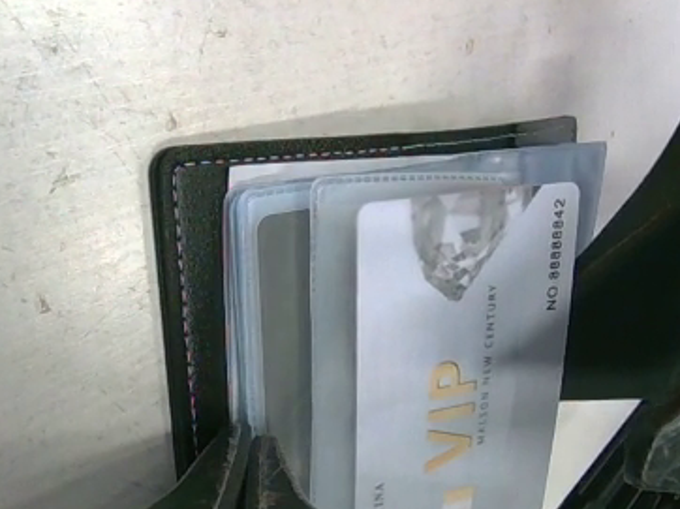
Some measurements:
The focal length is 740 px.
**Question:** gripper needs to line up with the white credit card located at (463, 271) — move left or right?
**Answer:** right

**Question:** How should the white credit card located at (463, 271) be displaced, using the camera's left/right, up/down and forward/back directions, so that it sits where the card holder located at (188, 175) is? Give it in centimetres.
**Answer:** left by 5.4, up by 1.4 and back by 2.3

